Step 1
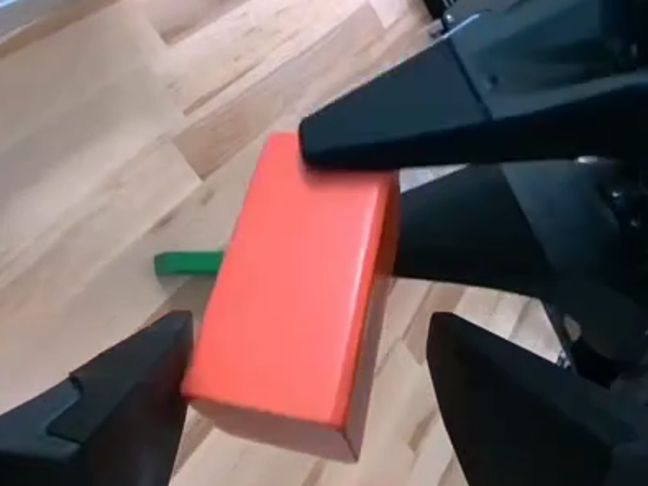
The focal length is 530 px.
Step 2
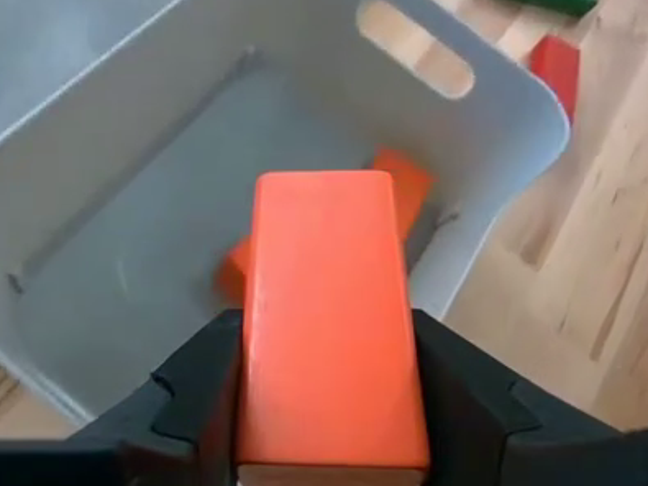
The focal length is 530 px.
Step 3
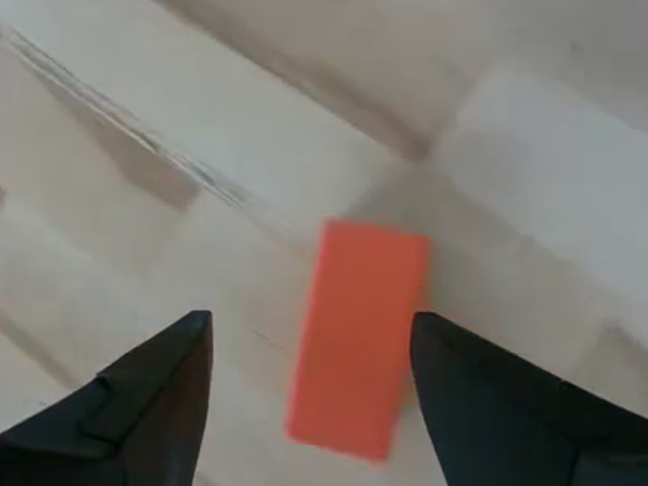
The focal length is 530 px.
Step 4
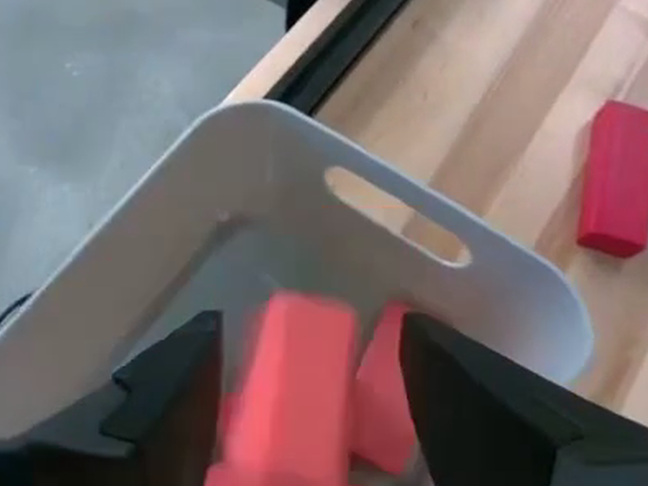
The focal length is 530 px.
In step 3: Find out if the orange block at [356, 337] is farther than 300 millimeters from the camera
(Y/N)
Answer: N
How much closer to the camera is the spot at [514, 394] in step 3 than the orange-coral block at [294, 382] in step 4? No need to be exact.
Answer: 111 millimeters
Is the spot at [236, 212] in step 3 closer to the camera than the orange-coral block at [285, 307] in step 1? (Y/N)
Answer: N
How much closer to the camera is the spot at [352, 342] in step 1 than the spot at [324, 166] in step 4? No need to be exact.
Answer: 96 millimeters
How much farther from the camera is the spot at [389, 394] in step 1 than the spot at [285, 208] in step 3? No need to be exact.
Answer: 303 millimeters
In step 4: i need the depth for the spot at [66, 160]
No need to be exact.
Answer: 1206 millimeters
